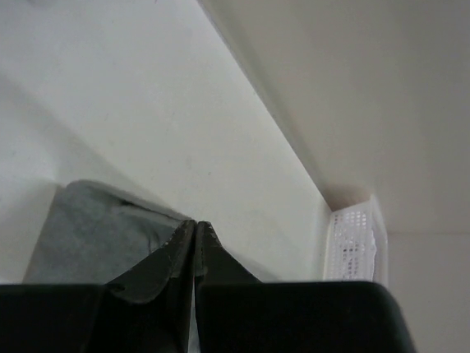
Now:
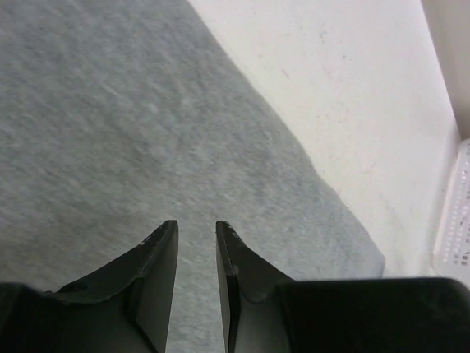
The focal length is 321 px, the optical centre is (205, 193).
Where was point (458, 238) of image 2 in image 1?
hidden
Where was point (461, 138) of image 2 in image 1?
[331, 211]
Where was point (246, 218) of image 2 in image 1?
hidden
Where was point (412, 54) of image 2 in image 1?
[274, 157]
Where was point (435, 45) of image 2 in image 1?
[294, 147]
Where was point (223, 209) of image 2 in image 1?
hidden
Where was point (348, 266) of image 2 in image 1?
hidden
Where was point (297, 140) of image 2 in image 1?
hidden
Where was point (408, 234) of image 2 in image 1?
hidden
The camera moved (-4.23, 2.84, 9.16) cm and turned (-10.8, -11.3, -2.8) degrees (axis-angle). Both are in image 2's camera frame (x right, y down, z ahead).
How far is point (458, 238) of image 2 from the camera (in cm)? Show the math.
In image 1: hidden, so can't triangulate
Estimated depth: about 57.0 cm
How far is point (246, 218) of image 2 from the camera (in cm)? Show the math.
In image 1: hidden, so can't triangulate
Estimated depth: about 23.5 cm
